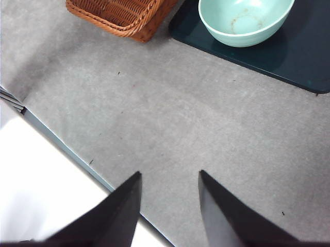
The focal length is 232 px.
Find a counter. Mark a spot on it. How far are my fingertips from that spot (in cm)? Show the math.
Where the fingertips would meet: pixel (170, 178), depth ≈ 12.3 cm
Counter: pixel (170, 128), depth ≈ 33.9 cm
Ahead = object depth - fingertip depth = 33.9 - 12.3 = 21.6 cm
Right of the fingertips ≈ 0.1 cm
Down from the fingertips ≈ -2.1 cm
Straight-line distance = √(ahead² + right² + down²) = √(21.6² + 0.1² + (-2.1)²) = 21.7 cm
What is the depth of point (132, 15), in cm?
42.4
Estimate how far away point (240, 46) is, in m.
0.310
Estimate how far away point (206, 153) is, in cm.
31.1
